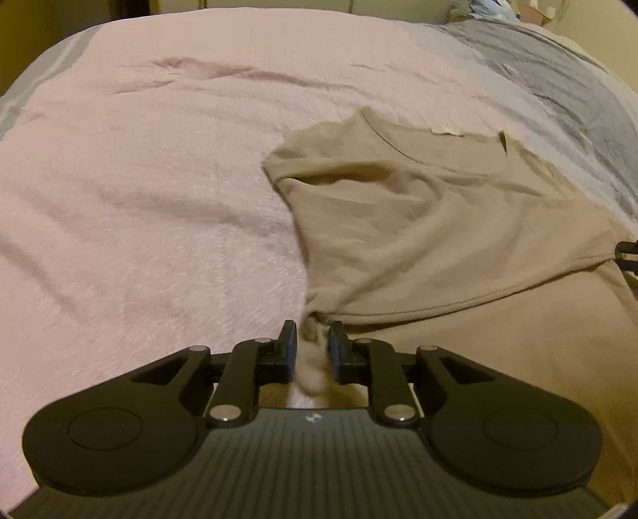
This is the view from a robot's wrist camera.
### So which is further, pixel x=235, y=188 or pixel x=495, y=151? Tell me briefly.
That would be pixel x=495, y=151.

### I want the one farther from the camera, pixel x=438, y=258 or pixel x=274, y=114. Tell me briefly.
My answer is pixel x=274, y=114.

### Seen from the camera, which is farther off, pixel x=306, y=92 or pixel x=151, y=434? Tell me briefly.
Pixel x=306, y=92 is further.

